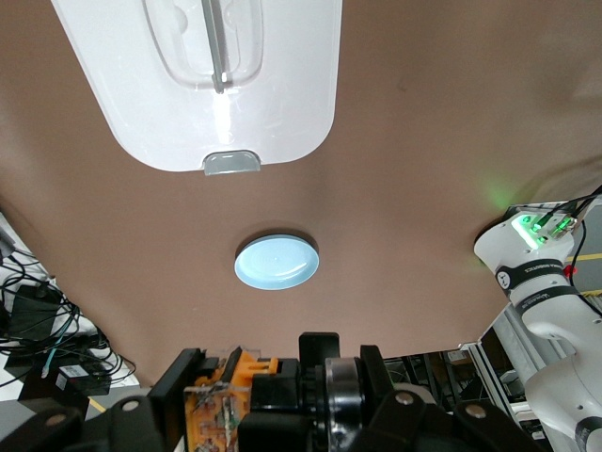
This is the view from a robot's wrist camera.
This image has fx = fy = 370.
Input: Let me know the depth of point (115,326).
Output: ~95.3 cm
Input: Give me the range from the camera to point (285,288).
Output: ~86.4 cm
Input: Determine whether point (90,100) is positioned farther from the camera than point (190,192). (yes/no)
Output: No
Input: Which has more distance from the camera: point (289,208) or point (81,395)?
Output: Point (81,395)
